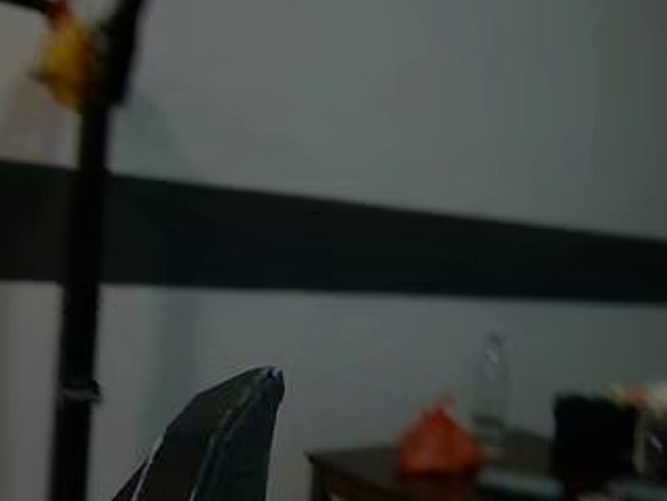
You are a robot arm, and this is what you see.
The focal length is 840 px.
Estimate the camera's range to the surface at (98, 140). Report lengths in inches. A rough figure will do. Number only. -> 36
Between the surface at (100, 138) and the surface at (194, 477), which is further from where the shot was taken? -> surface at (100, 138)
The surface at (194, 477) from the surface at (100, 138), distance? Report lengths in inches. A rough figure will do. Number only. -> 34
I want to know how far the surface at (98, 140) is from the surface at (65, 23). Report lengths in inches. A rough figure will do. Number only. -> 7
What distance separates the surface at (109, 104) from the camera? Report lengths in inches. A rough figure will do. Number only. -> 36
